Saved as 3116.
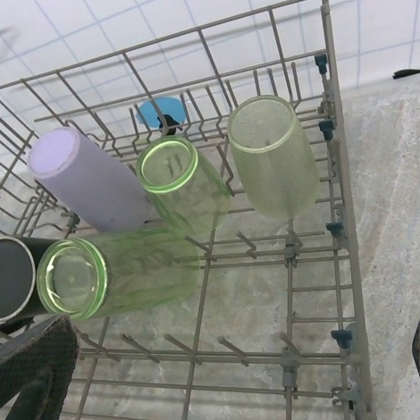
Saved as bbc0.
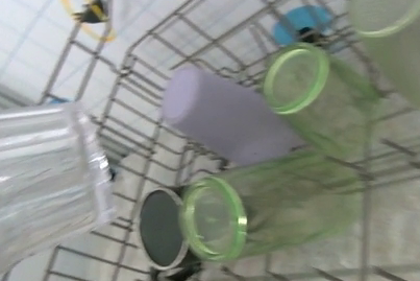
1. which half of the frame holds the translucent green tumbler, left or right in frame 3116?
left
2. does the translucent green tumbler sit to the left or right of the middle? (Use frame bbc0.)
right
